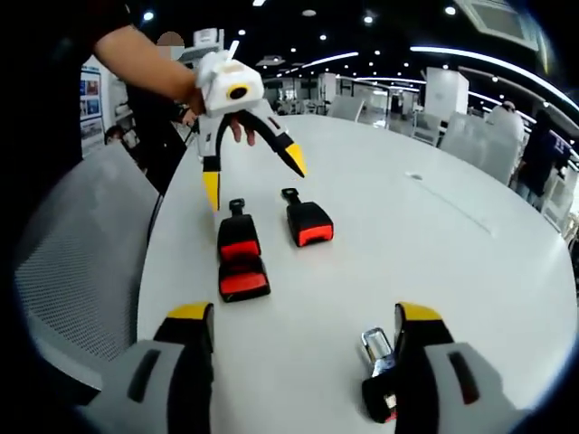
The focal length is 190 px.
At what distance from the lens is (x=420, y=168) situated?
19.40 inches

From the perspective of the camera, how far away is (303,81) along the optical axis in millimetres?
5027

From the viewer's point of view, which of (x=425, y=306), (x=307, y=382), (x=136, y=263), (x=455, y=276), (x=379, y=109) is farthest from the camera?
(x=379, y=109)

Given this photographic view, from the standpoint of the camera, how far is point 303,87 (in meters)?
5.092

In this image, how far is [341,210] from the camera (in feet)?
1.018

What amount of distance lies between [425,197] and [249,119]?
1.239 ft

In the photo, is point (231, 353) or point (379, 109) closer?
point (231, 353)

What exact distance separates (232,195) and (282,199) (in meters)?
0.102

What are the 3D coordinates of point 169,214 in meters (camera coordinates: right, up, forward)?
(-0.246, 0.013, 0.314)

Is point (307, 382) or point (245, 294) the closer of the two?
point (307, 382)

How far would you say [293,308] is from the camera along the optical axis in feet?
0.569

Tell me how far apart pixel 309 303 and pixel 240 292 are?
69 millimetres

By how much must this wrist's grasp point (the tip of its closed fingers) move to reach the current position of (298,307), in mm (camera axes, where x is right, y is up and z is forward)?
(-2, -23, 48)

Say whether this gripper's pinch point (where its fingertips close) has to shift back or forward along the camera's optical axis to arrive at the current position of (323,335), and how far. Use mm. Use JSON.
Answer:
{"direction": "forward", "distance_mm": 23}

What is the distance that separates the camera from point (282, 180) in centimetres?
40.7

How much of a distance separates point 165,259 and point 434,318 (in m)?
0.296

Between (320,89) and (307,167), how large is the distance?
20.507ft

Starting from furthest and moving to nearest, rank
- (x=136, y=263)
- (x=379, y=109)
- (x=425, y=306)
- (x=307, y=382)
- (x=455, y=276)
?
(x=379, y=109)
(x=136, y=263)
(x=455, y=276)
(x=425, y=306)
(x=307, y=382)

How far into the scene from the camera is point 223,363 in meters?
0.123

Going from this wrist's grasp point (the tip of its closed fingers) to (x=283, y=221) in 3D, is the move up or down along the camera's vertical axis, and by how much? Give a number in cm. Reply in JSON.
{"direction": "up", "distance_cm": 6.1}

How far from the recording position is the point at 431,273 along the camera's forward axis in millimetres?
193

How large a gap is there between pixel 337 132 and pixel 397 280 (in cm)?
84.2

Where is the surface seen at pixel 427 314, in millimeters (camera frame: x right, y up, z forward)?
(64, -45, 69)

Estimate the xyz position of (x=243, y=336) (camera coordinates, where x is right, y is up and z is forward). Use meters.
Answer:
(-0.048, -0.105, 0.147)

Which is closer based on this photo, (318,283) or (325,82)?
(318,283)

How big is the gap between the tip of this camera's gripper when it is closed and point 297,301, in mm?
58

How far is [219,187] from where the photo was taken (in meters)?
0.224
